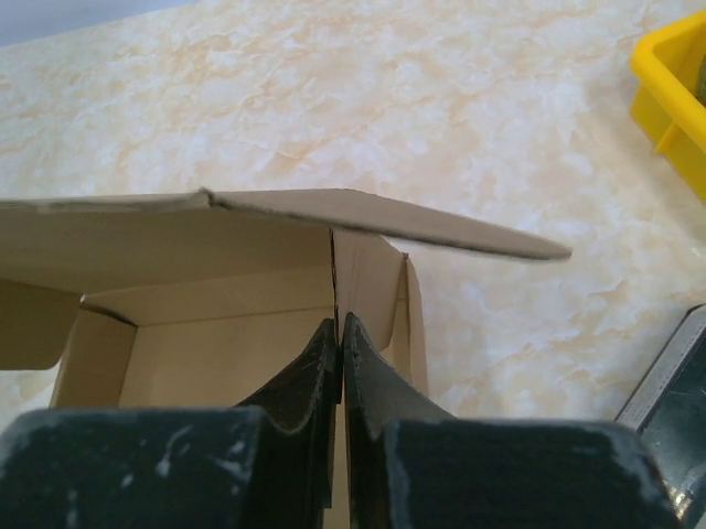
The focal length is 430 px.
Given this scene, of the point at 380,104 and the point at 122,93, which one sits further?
the point at 122,93

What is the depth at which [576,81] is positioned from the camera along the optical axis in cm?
36.4

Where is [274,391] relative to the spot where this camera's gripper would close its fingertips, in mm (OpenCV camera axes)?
(-12, 4, -64)

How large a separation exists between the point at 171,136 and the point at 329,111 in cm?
17.5

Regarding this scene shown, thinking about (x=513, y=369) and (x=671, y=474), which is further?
(x=513, y=369)

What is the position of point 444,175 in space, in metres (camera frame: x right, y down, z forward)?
(0.076, -0.078, 0.363)

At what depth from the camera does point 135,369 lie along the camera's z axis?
359 mm

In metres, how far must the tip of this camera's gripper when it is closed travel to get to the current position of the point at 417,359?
0.17

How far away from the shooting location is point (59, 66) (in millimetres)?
551

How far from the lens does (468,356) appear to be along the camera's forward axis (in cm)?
30.8

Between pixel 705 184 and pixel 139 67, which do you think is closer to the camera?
pixel 705 184

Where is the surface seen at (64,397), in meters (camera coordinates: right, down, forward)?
(-0.205, 0.092, 0.305)

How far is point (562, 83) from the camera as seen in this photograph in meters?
0.37

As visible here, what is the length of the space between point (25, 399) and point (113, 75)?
376 millimetres

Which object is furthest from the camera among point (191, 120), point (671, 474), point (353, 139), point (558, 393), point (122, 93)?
point (122, 93)

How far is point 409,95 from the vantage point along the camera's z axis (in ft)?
1.31

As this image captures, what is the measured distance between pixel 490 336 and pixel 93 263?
25.5 centimetres

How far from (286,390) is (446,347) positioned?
0.802ft

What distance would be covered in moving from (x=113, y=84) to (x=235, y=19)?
166 mm

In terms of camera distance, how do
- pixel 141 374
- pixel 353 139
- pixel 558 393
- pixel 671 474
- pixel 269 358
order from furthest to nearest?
1. pixel 353 139
2. pixel 141 374
3. pixel 269 358
4. pixel 558 393
5. pixel 671 474

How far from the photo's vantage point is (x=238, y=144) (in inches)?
16.89

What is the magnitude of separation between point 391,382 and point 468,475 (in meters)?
0.06

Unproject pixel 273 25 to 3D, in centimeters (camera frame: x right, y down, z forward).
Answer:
(-8.9, -27.1, 47.9)

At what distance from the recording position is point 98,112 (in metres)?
0.50

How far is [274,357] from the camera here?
12.77 inches

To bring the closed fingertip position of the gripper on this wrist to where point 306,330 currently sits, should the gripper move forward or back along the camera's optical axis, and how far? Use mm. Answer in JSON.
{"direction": "forward", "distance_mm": 173}

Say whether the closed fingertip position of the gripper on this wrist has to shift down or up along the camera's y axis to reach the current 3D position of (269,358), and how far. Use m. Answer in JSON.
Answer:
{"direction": "down", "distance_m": 0.048}
